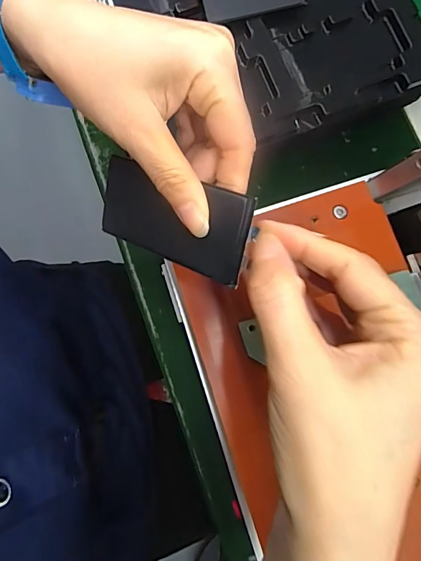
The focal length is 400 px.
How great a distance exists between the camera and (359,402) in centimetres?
14.3

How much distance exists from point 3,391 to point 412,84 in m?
0.374

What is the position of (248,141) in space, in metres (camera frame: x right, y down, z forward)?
(0.016, -0.061, 0.169)

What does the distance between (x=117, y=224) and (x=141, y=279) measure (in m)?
0.154

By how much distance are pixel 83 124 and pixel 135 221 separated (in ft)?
0.686

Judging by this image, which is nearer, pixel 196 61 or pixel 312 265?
pixel 196 61

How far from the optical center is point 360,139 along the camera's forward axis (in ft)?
1.233

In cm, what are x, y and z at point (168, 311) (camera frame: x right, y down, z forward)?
(-3.9, 2.5, 36.3)

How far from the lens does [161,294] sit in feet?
1.200

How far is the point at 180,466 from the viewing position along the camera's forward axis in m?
0.560

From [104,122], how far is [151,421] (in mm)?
514

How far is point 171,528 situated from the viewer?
1.674 ft

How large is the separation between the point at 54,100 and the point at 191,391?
25.5 centimetres

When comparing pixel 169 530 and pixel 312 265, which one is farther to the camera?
pixel 169 530

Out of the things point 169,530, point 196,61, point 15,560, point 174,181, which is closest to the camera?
point 196,61

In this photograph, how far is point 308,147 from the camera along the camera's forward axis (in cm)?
39.0

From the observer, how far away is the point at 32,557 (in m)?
0.210

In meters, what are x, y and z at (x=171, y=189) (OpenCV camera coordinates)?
(-0.018, -0.042, 0.175)

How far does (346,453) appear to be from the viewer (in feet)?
0.461

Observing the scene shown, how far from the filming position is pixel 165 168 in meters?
0.169

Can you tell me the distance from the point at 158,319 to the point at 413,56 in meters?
0.312

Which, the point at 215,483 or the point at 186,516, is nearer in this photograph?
the point at 215,483

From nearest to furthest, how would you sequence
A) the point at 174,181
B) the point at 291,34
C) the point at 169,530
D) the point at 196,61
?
the point at 196,61, the point at 174,181, the point at 291,34, the point at 169,530
